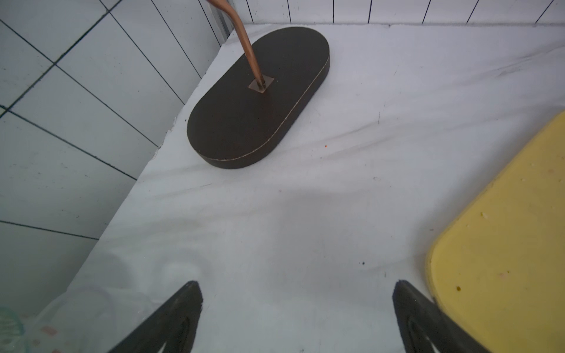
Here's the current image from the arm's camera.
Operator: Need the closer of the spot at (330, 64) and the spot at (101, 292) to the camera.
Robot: spot at (101, 292)
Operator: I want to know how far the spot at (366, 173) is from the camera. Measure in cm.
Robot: 18.4
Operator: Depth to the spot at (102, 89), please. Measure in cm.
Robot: 23.1
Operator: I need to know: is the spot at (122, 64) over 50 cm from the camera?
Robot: No.
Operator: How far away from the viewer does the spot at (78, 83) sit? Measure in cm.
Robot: 21.2
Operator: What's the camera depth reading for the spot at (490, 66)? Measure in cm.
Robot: 21.4
